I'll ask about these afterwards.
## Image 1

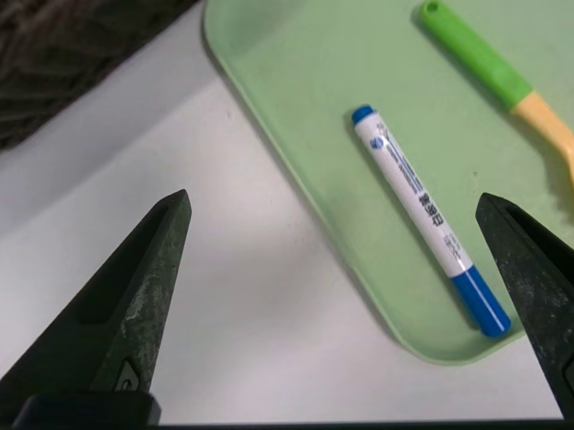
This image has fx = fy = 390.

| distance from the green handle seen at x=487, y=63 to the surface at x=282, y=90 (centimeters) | 11.6 |
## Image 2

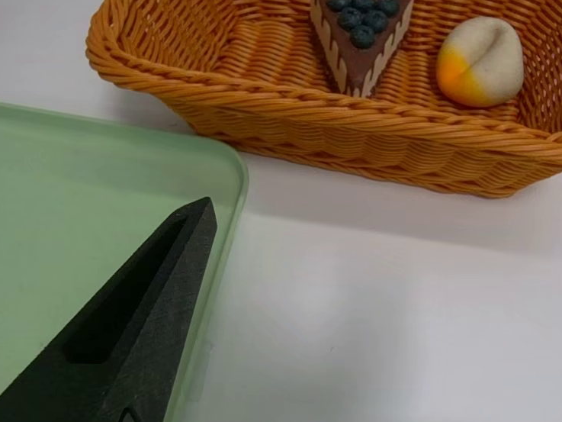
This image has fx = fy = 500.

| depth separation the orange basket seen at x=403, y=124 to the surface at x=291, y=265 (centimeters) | 5.3 |
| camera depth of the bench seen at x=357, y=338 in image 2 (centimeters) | 26.8 |
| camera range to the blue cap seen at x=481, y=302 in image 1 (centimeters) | 20.0 |
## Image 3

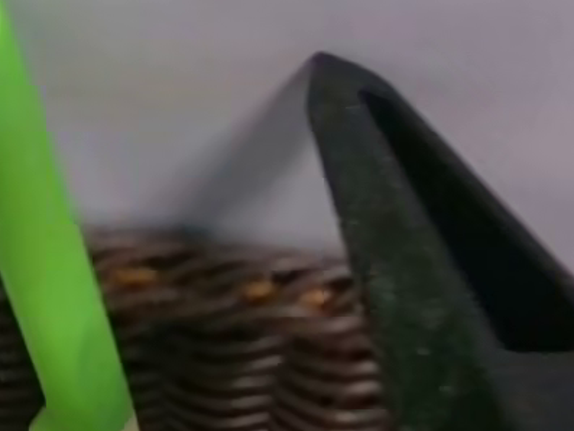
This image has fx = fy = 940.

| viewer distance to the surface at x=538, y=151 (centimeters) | 14.3 |
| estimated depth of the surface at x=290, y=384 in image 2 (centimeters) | 25.5 |
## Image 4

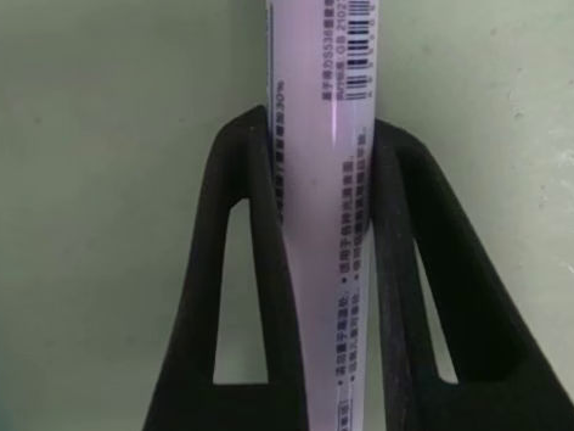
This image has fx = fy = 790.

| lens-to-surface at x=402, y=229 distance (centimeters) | 12.9 |
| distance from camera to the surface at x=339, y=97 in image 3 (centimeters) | 12.0 |
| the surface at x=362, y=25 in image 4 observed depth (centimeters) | 13.2 |
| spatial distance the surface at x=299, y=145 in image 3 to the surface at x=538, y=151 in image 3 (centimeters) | 3.2 |
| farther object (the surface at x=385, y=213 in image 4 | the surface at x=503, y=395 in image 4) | surface at x=385, y=213 in image 4 |
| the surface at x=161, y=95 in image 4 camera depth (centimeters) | 12.0 |
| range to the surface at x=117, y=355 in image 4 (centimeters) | 13.6 |
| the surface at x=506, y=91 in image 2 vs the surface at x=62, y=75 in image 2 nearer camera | surface at x=506, y=91 in image 2 |
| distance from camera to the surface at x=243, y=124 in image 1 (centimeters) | 24.3 |
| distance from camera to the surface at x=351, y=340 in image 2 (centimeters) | 26.7 |
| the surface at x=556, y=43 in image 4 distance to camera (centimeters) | 11.5 |
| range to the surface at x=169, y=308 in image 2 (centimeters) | 9.2 |
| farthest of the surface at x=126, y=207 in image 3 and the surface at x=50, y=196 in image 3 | surface at x=126, y=207 in image 3 |
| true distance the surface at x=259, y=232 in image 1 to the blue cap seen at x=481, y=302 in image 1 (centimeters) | 13.3 |
